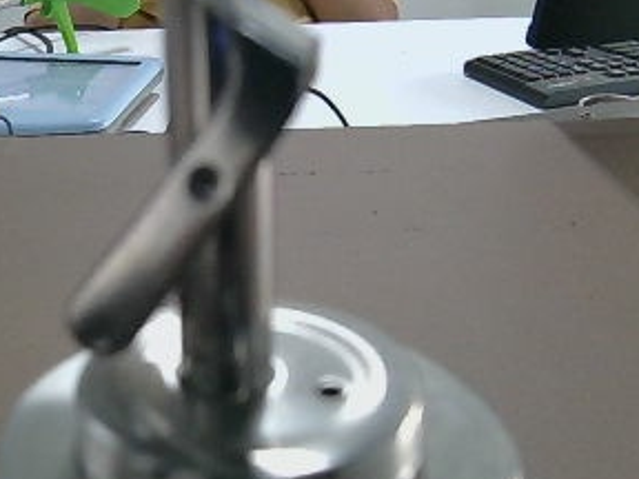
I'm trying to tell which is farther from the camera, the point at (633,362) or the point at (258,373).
the point at (633,362)
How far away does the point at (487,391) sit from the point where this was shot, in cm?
41.3 centimetres
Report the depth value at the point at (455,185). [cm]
60.4 centimetres
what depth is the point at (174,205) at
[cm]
13.0 centimetres
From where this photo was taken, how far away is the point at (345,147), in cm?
65.6 centimetres
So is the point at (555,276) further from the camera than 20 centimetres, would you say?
yes
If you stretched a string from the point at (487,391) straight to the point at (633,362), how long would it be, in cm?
6.7 centimetres
